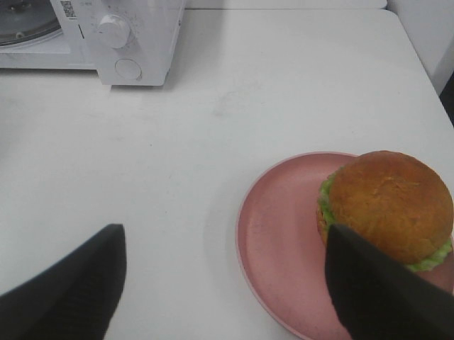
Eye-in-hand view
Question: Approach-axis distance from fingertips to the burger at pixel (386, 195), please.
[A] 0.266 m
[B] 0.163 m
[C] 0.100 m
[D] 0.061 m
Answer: [B]

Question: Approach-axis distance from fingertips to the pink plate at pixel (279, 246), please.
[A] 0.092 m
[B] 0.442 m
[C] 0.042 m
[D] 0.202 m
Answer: [D]

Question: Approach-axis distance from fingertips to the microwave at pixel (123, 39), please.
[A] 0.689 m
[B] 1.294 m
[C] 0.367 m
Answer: [C]

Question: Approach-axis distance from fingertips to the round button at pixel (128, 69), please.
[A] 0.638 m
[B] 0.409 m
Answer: [B]

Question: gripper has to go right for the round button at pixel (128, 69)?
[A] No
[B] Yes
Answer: [A]

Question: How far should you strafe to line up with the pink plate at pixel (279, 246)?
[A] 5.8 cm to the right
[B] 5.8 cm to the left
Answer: [A]

